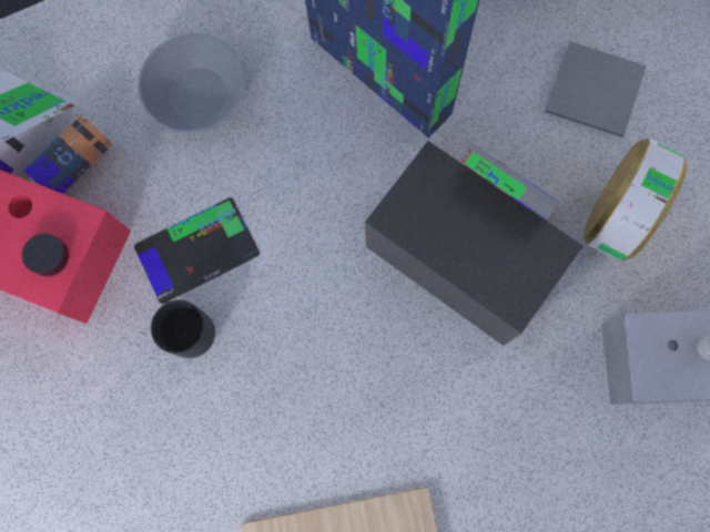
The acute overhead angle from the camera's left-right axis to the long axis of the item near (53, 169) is 48 deg.
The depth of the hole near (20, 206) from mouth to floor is 0.019 metres.
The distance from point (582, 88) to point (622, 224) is 0.149 metres.
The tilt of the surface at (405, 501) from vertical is 90 deg.
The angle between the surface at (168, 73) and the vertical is 43 deg.
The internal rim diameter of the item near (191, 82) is 0.081 metres.
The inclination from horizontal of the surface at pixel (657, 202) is 17 deg.
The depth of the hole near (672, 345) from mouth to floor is 0.006 metres.
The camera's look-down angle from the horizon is 77 deg.
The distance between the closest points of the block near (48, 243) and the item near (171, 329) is 0.058 metres.
